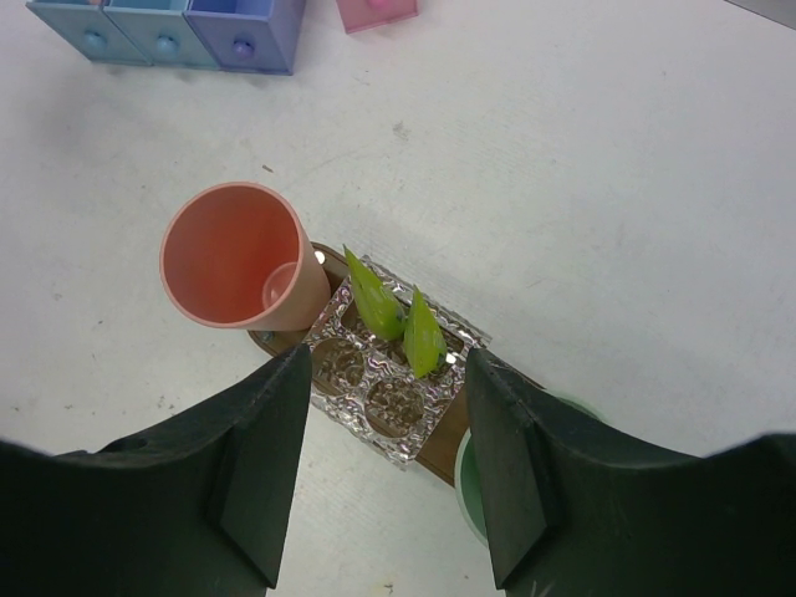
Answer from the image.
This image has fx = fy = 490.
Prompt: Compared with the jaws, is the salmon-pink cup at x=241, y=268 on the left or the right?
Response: Going by the photo, left.

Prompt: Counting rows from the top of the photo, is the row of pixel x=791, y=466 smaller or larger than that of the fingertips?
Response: The row number is larger for pixel x=791, y=466.

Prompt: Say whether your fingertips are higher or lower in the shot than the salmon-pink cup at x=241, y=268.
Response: The fingertips are lower in the shot.

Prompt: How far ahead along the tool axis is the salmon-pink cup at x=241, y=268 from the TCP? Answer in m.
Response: About 0.174 m along the axis.

